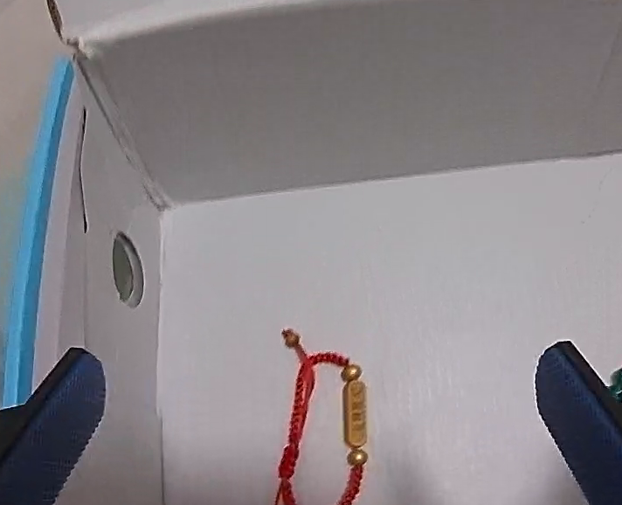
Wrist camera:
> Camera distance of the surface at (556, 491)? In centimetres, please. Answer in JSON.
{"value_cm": 20.7}
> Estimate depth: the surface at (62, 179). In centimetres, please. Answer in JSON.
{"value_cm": 16.7}
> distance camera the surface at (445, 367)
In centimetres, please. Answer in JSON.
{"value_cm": 23.9}
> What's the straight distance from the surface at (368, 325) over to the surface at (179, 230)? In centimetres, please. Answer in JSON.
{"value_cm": 11.1}
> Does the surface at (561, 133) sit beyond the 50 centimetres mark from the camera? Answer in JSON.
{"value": false}
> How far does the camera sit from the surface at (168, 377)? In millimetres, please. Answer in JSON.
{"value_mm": 246}
